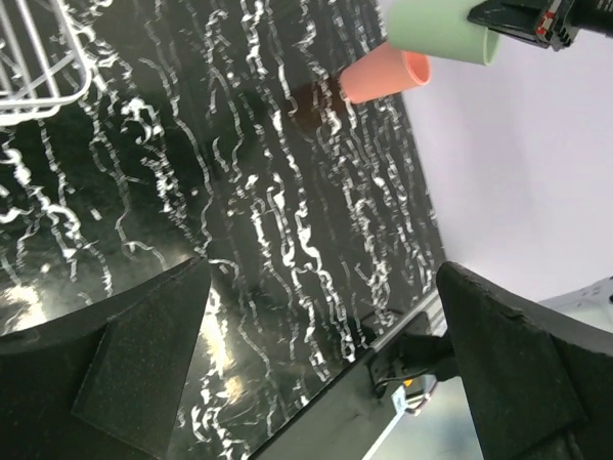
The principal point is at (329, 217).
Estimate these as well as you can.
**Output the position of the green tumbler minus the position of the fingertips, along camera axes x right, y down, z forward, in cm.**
(13.2, -24.3, 31.1)

